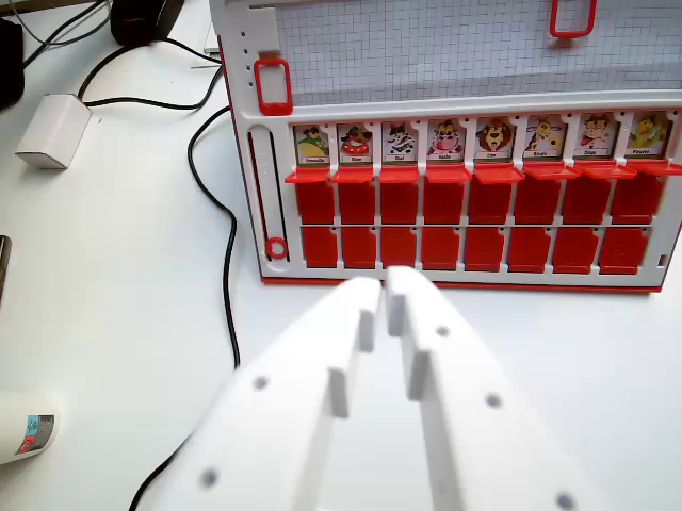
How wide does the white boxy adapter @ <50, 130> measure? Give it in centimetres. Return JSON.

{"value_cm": 5.9}

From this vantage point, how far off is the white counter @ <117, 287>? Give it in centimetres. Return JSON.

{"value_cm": 33.2}

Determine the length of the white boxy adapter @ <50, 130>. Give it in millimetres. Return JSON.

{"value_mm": 91}

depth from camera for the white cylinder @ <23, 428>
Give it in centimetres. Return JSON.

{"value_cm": 25.6}

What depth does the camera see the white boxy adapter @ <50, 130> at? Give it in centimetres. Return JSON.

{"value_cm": 39.7}

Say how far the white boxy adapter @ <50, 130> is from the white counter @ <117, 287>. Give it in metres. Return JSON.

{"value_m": 0.208}

